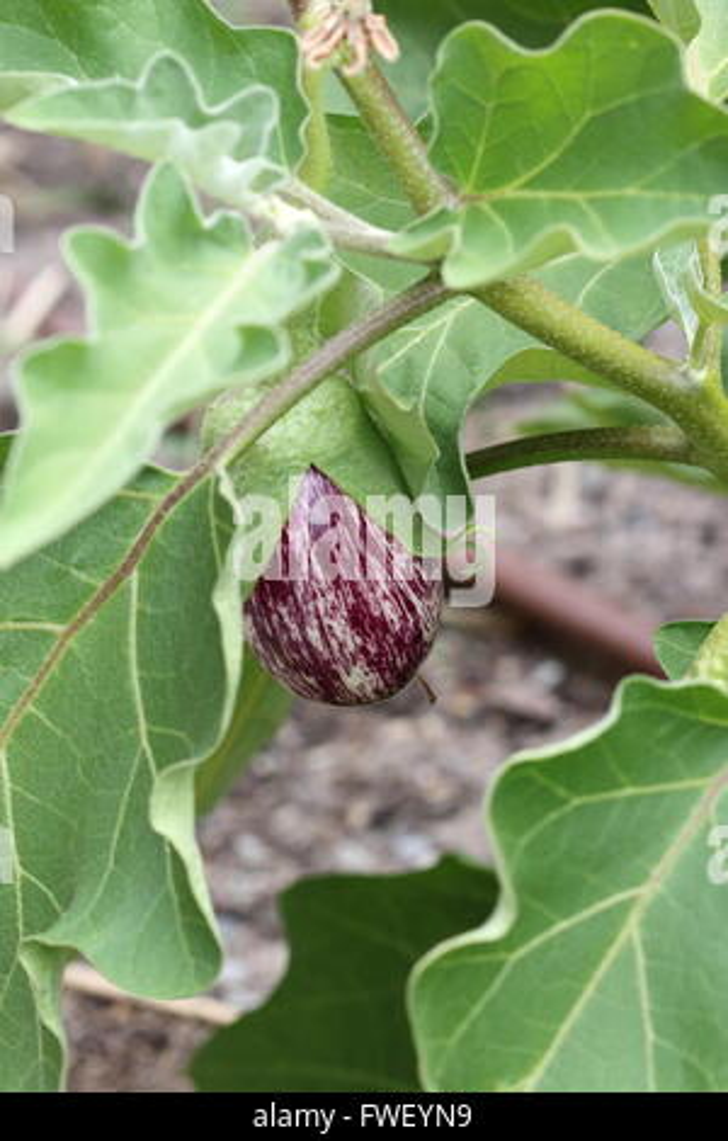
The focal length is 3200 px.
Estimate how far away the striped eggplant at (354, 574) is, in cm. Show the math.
Opposite edges: (316, 468), (318, 703)
Physical span ≈ 5.9 cm
Span in pixels = sqrt((318 - 316)^2 + (703 - 468)^2) = 235 px
Distance from the camera = focal length * physical span / span in pixels = 3200 * 5.9 / 235 = 80.3 cm
